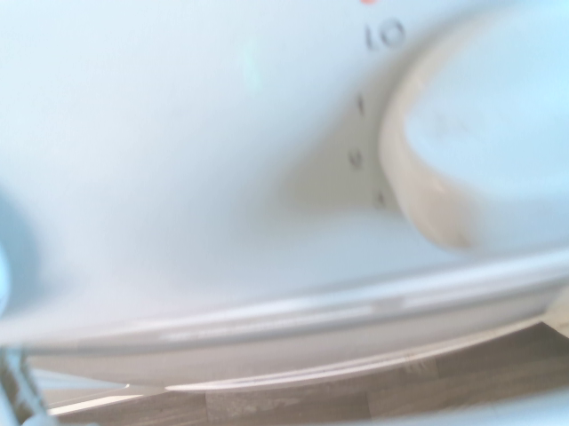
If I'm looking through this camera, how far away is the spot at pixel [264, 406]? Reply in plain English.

Around 99.5 cm.

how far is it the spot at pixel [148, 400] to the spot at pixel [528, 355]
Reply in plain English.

Somewhere around 70.9 cm.

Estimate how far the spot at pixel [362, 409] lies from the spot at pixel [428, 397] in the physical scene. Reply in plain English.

My estimate is 12.3 cm.

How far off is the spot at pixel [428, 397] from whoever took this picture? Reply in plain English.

Around 99.7 cm.

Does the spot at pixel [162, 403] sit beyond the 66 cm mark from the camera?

Yes.

